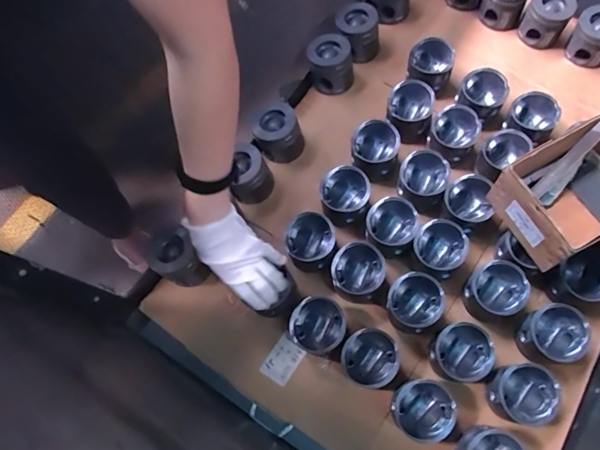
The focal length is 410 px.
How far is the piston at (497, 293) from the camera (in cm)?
66.5
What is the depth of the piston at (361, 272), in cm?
68.6
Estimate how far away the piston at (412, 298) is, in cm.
65.7
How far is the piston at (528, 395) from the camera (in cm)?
60.6
